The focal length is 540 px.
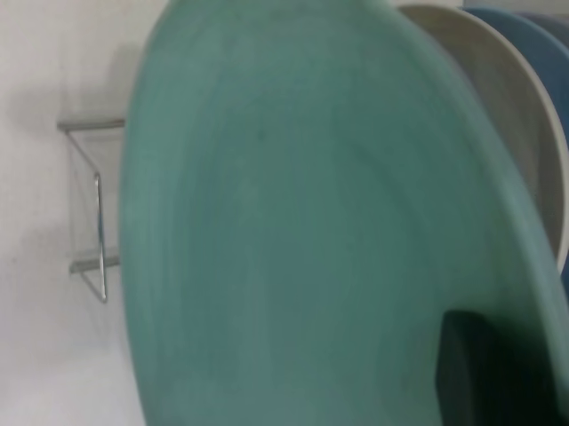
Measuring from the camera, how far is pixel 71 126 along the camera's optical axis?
12.62 inches

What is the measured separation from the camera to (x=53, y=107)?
12.39 inches

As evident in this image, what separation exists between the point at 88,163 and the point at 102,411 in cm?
16.5

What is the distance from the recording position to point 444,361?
117 mm

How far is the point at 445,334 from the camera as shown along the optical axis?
0.118 meters

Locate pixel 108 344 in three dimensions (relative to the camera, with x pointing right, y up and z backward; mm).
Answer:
(-112, -83, -355)

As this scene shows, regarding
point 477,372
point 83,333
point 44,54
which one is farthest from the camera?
point 83,333

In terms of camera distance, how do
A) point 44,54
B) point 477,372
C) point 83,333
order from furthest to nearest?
point 83,333
point 44,54
point 477,372

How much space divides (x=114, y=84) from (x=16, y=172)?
0.249ft

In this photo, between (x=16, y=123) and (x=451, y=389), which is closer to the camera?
(x=451, y=389)

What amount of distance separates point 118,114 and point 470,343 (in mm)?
275

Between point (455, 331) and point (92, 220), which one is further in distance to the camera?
point (92, 220)

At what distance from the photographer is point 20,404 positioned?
0.338 meters

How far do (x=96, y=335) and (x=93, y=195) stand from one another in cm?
9.1

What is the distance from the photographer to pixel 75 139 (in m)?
0.323

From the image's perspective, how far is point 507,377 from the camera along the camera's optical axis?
9.7 centimetres

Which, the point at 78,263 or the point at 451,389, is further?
the point at 78,263

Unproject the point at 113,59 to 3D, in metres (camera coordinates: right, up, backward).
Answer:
(-0.099, 0.094, -0.324)

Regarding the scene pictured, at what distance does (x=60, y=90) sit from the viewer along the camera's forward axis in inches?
12.39

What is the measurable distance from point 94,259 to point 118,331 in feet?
0.171

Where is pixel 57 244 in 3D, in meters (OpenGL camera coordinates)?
(-0.134, -0.016, -0.329)

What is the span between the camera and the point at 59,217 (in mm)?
327
